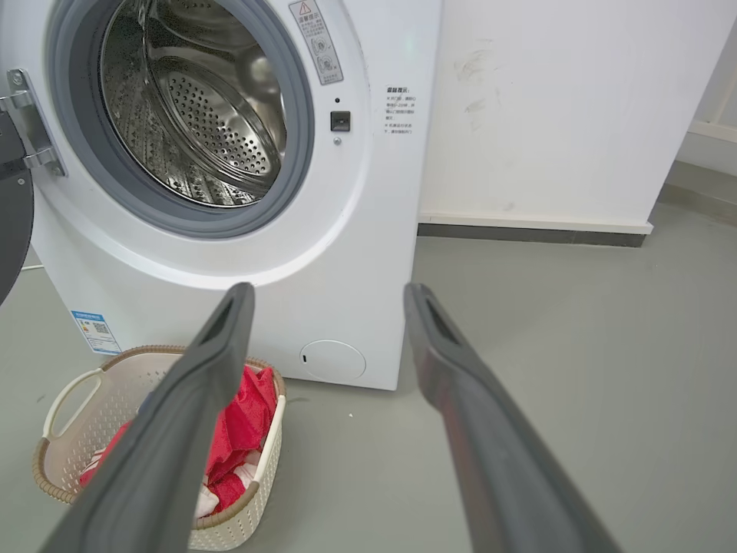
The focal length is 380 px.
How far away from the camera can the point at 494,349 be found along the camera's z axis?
2.687 feet

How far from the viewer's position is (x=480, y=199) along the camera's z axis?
3.596ft

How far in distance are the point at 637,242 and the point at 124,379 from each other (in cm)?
130.7

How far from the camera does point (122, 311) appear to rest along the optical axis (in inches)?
24.50

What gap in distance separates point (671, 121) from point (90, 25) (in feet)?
3.861

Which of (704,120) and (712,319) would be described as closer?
(712,319)

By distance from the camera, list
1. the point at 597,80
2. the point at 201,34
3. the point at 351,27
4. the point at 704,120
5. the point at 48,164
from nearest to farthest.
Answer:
the point at 351,27, the point at 48,164, the point at 201,34, the point at 597,80, the point at 704,120

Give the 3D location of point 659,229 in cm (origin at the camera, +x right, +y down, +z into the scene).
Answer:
(87.7, -14.4, 123.7)

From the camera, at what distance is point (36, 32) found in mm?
387

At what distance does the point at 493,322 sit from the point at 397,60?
64.9cm

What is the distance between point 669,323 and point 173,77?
120.3 cm

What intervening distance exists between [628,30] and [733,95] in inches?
29.83

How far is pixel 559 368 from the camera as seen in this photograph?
78.4cm

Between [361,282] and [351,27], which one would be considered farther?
[361,282]

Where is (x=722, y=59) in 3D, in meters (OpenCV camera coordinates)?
(1.093, -0.672, 1.237)

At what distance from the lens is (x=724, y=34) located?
0.835 metres

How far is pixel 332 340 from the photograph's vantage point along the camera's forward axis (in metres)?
0.618

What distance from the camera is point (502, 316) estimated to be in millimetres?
899

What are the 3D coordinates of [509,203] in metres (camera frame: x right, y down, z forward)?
(0.383, -0.202, 1.098)

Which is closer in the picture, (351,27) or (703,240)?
(351,27)

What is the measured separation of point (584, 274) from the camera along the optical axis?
1037 millimetres

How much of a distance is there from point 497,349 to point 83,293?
79.7cm

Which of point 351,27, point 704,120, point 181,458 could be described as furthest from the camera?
point 704,120
